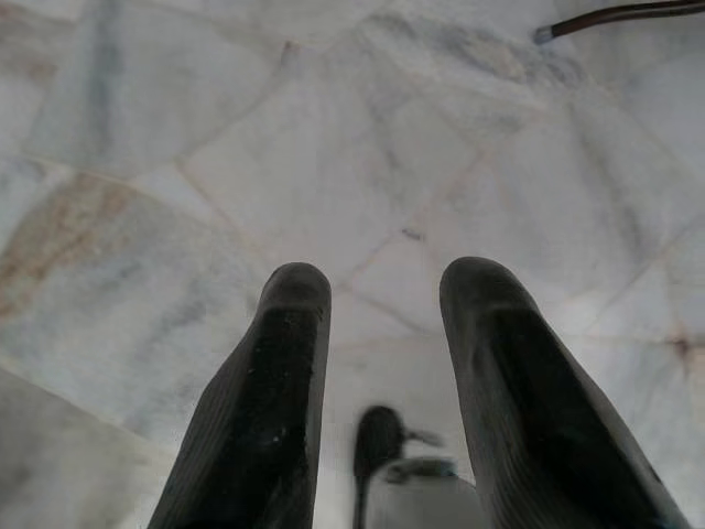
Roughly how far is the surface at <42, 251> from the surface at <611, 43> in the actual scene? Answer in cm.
102.7

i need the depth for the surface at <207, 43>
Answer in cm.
77.0

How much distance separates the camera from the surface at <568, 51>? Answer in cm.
79.5

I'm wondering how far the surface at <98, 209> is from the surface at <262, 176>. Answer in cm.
25.6

